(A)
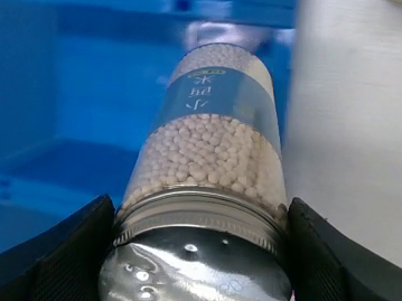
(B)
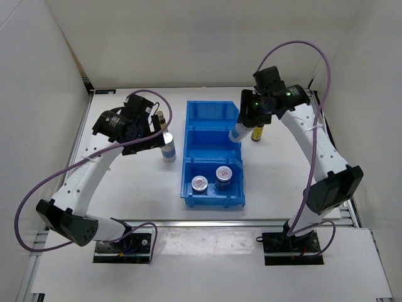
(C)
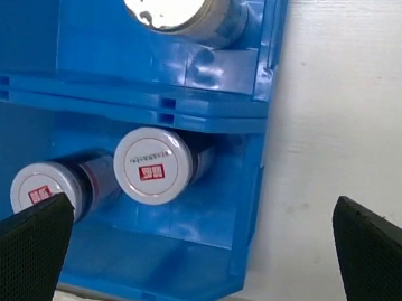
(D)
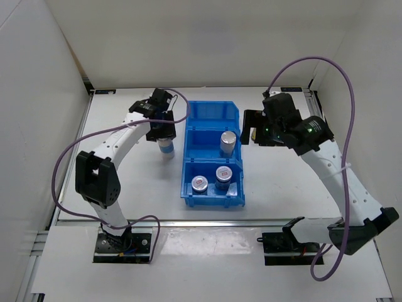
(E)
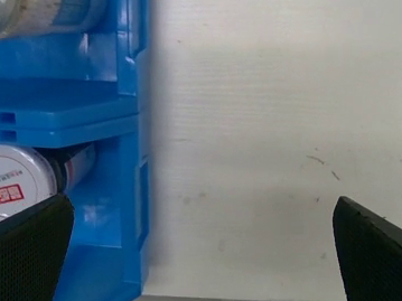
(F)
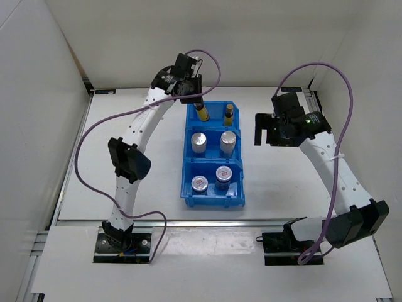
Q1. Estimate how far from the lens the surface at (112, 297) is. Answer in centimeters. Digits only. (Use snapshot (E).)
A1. 33.7

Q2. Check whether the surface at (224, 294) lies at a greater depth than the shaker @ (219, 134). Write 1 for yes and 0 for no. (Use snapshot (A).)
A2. 0

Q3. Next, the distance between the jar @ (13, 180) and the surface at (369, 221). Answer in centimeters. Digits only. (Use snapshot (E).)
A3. 24.4

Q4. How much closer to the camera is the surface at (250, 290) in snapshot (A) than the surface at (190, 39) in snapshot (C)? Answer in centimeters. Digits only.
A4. 19.9

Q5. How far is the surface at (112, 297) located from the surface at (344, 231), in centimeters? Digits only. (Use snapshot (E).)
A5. 24.9

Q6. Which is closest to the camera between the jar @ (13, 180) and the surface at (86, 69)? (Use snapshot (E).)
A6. jar @ (13, 180)

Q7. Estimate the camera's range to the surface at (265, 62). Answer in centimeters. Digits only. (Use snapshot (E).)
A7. 34.8

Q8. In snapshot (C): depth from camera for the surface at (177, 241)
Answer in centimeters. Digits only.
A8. 43.6

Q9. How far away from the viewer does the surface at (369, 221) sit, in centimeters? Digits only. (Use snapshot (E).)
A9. 11.5

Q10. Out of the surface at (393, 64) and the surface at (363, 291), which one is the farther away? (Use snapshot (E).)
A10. surface at (393, 64)

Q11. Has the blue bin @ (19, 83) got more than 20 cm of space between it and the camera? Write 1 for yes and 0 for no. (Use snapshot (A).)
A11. 1

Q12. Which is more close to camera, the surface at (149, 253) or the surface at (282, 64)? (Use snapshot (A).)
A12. surface at (149, 253)

